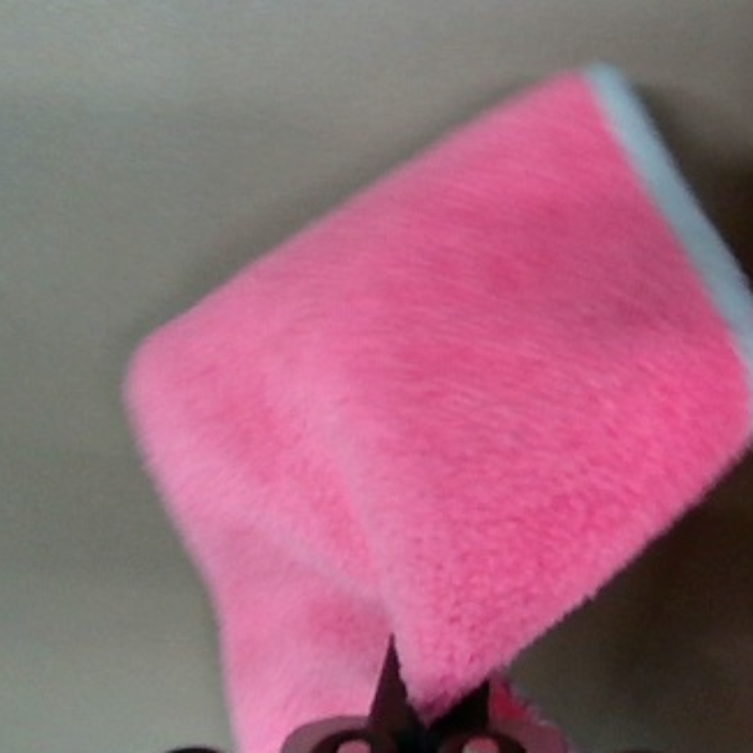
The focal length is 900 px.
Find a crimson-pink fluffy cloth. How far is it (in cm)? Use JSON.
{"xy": [422, 425], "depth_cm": 15.6}
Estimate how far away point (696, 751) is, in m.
0.241
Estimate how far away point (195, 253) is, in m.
0.204
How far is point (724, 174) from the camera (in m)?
0.188
